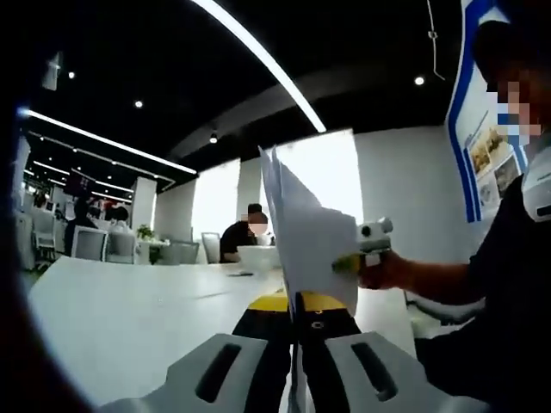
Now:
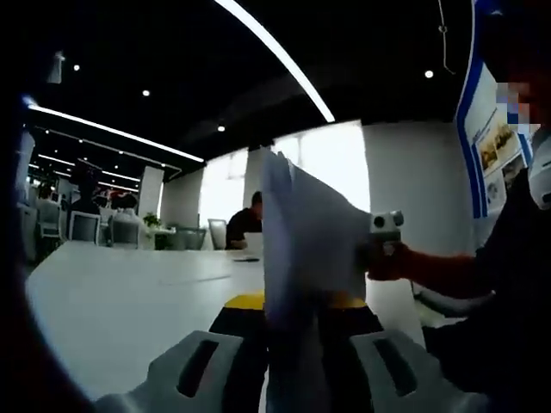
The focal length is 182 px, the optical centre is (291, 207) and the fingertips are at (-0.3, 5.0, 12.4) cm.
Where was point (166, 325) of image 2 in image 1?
[168, 342]
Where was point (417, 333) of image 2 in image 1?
[407, 342]
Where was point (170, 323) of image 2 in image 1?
[172, 340]
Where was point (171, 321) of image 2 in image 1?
[174, 337]
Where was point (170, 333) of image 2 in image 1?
[172, 350]
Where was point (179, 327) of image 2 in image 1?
[181, 342]
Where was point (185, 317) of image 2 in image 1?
[186, 333]
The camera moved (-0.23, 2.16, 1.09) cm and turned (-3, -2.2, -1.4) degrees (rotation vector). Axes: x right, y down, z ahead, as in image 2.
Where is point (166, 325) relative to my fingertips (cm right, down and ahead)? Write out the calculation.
Match in image 1: (168, 342)
Lens distortion: too large to triangulate
Estimated depth ≈ 19.2 cm
Right of the camera ≈ -20.0 cm
Down from the camera ≈ 19.1 cm
From the fingertips = (right, down, depth) - fingertips = (-20.0, 19.1, 19.2) - (-0.3, 5.0, 12.4) = (-19.7, 14.1, 6.8) cm
Between the fingers? no
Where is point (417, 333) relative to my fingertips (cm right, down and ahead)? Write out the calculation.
Match in image 1: (407, 342)
Lens distortion: too large to triangulate
Estimated depth ≈ 18.8 cm
Right of the camera ≈ 20.7 cm
Down from the camera ≈ 20.8 cm
From the fingertips = (right, down, depth) - fingertips = (20.7, 20.8, 18.8) - (-0.3, 5.0, 12.4) = (21.0, 15.8, 6.4) cm
Between the fingers? no
